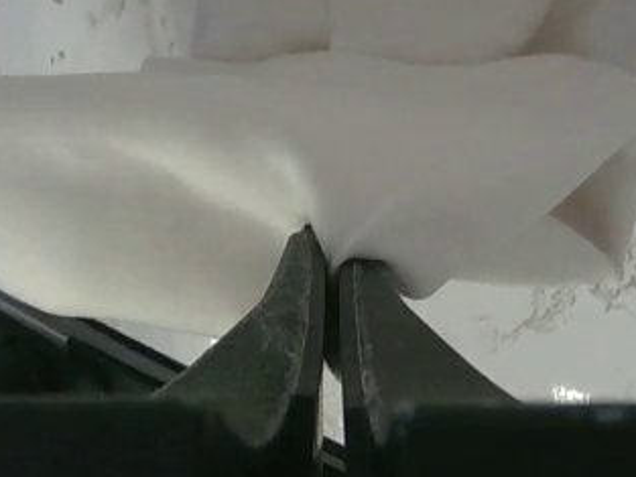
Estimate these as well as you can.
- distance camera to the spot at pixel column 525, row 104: 0.212 meters.
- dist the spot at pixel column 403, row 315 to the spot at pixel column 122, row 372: 0.474 meters.
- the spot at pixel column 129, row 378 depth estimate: 0.548 meters.
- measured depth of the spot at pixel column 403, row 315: 0.104 meters.
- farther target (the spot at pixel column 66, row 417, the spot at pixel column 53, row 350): The spot at pixel column 53, row 350.
